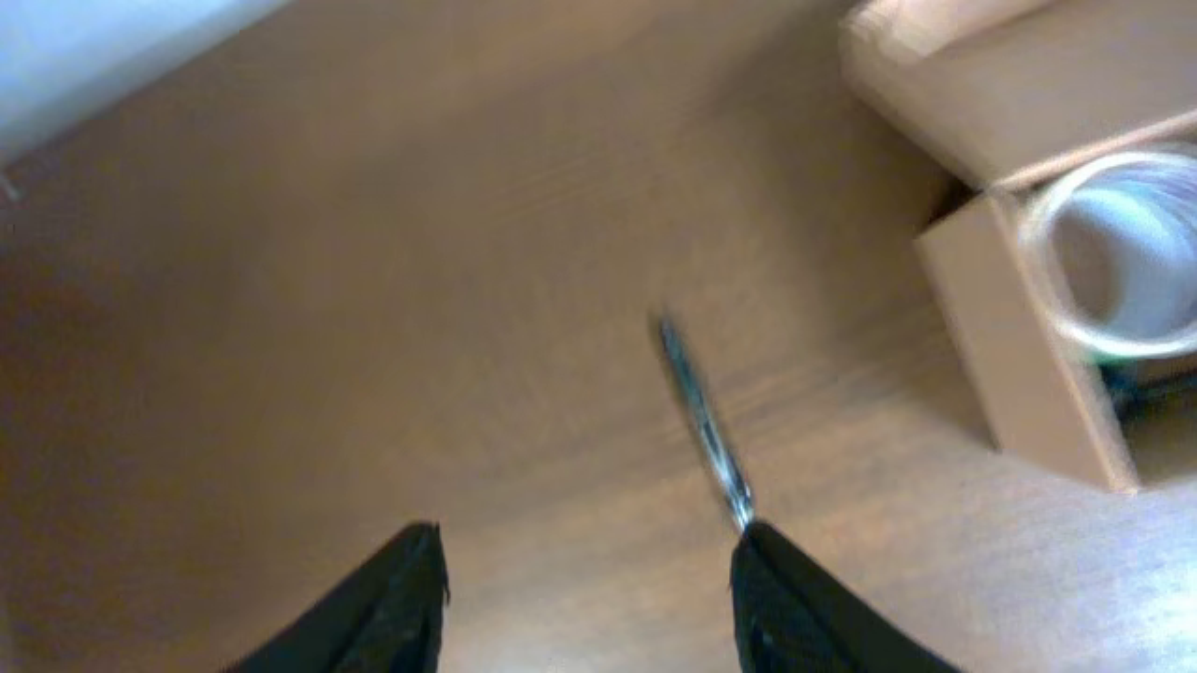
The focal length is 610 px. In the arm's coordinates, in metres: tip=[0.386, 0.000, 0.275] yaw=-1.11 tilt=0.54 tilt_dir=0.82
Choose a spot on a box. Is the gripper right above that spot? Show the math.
Box: pixel (1061, 86)
Where the gripper would land: (693, 417)
Offset right in the image ~ 0.171 m
Offset up in the image ~ 0.160 m
Image right, in the arm's axes = (cos(yaw), sin(yaw)) = (cos(-1.11), sin(-1.11)) = (0.445, -0.896)
Image up, in the arm's axes = (-sin(yaw), cos(yaw)) = (0.896, 0.445)
Move = offset right * image right + offset up * image up = 0.171 * (0.445, -0.896) + 0.160 * (0.896, 0.445) = (0.219, -0.082) m
New position = tip + move = (0.386, 0.000) + (0.219, -0.082) = (0.605, -0.082) m
Distance to move = sqrt(0.219**2 + (-0.082)**2) = 0.234 m
Lined up (within 0.02 m)? 0.234 >= 0.02, so no
